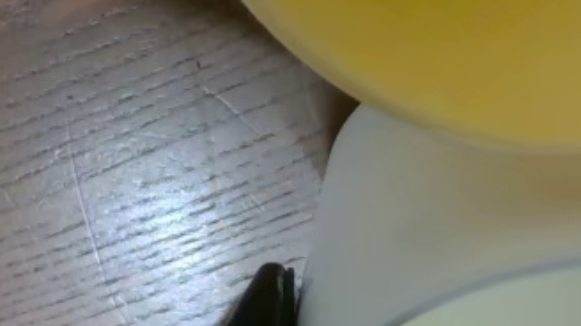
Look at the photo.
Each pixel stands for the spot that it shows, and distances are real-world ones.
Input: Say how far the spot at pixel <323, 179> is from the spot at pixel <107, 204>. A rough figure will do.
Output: Roughly 2 inches.
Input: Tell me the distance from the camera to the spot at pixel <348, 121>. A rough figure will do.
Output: About 5 inches.
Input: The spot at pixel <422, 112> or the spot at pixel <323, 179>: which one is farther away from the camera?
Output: The spot at pixel <323, 179> is more distant.
